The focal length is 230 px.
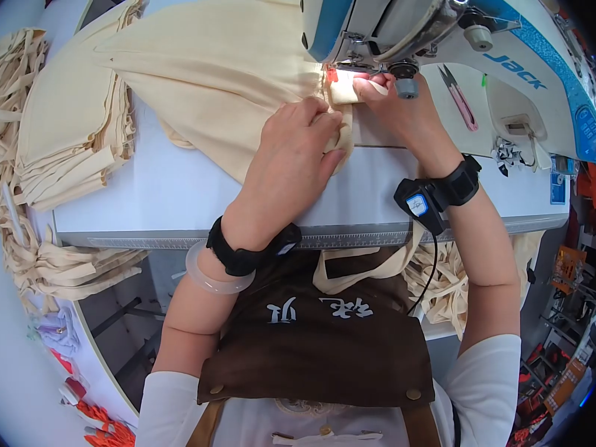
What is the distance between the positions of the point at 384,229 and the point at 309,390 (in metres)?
0.20

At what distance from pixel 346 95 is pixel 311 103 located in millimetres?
58

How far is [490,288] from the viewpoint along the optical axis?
0.20 meters

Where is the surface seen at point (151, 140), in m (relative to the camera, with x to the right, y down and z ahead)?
(-0.197, -0.113, 0.249)

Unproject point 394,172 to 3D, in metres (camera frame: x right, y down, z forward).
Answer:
(0.118, -0.060, 0.256)

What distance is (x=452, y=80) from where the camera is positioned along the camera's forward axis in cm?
22.6

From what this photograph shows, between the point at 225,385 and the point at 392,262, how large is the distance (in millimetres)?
242

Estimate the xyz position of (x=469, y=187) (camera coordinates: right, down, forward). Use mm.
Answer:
(166, -34, 174)

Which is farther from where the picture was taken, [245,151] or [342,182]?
[342,182]

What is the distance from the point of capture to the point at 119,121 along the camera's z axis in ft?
0.69

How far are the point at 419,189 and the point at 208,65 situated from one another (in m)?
0.24

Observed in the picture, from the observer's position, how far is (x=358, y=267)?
410 millimetres

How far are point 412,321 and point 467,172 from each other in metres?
0.19

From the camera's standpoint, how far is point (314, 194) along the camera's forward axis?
20.5cm

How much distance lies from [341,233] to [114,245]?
0.36 metres

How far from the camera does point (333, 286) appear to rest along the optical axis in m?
0.32

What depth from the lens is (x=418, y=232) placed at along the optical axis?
25.7cm

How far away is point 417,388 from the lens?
0.15 metres

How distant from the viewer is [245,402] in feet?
0.51
